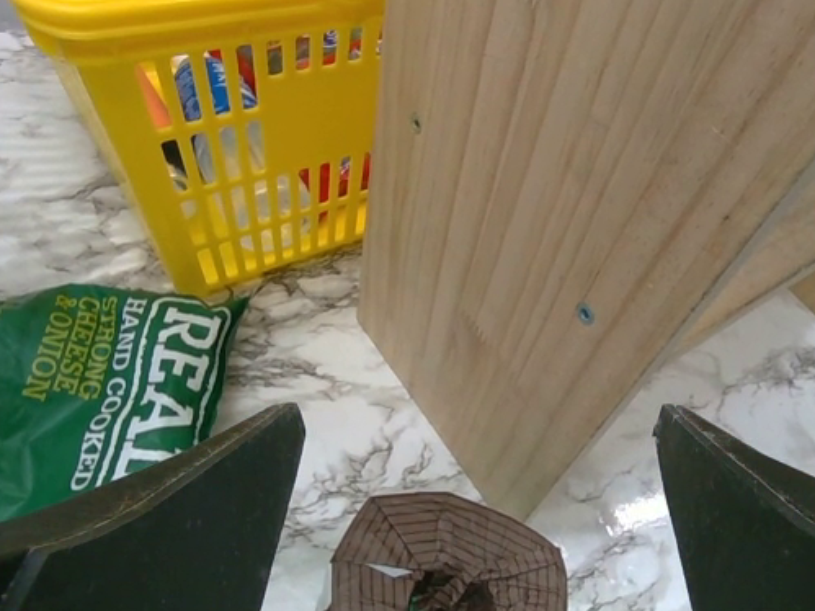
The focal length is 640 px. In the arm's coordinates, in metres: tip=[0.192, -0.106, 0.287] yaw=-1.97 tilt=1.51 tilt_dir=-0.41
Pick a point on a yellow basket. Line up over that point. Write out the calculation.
Yellow basket: pixel (244, 190)
Going straight down, the gripper lands at: (403, 601)
Gap right in the image ≈ -0.120 m
Gap up in the image ≈ 0.234 m
Image right, in the arm's axes = (cos(yaw), sin(yaw)) = (cos(-1.97), sin(-1.97)) = (-0.389, -0.921)
Image up, in the arm's axes = (-sin(yaw), cos(yaw)) = (0.921, -0.389)
Move = gap right * image right + gap up * image up = -0.120 * (-0.389, -0.921) + 0.234 * (0.921, -0.389) = (0.262, 0.019) m
New position = tip + move = (0.192, -0.106) + (0.262, 0.019) = (0.454, -0.087) m
Length of the move = sqrt(0.262^2 + 0.019^2) = 0.263 m
Lined up to begin with (within 0.02 m)? 0.263 >= 0.02, so no
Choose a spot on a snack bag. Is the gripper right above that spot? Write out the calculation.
Snack bag: pixel (98, 378)
Going straight down, the gripper lands at: (403, 601)
Gap right in the image ≈ -0.189 m
Gap up in the image ≈ 0.134 m
Image right, in the arm's axes = (cos(yaw), sin(yaw)) = (cos(-1.97), sin(-1.97)) = (-0.389, -0.921)
Image up, in the arm's axes = (-sin(yaw), cos(yaw)) = (0.921, -0.389)
Move = gap right * image right + gap up * image up = -0.189 * (-0.389, -0.921) + 0.134 * (0.921, -0.389) = (0.197, 0.122) m
New position = tip + move = (0.192, -0.106) + (0.197, 0.122) = (0.389, 0.016) m
Length of the move = sqrt(0.197^2 + 0.122^2) = 0.232 m
Lined up (within 0.02 m)? 0.232 >= 0.02, so no
